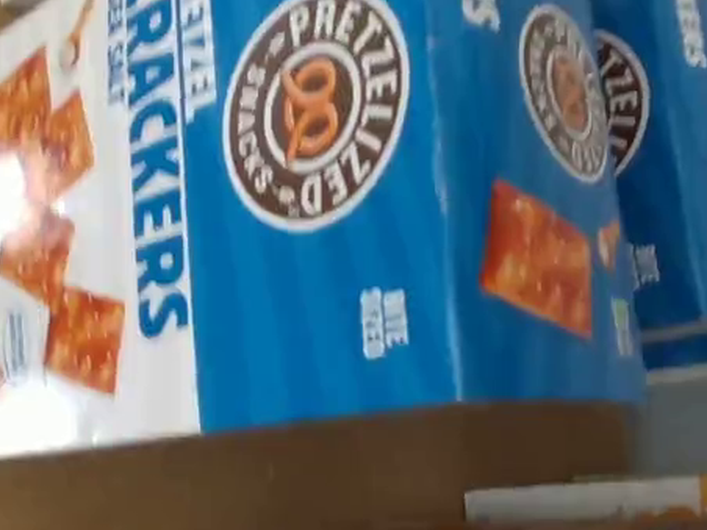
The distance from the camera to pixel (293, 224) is 21.3 cm.
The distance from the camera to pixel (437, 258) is 18.3 cm.
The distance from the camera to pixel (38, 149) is 29.1 cm.
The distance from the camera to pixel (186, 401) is 23.2 cm.
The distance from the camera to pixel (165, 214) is 24.5 cm.
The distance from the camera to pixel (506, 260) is 18.8 cm.
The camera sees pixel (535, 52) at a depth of 21.2 cm.
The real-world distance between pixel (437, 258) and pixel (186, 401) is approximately 8.3 cm.
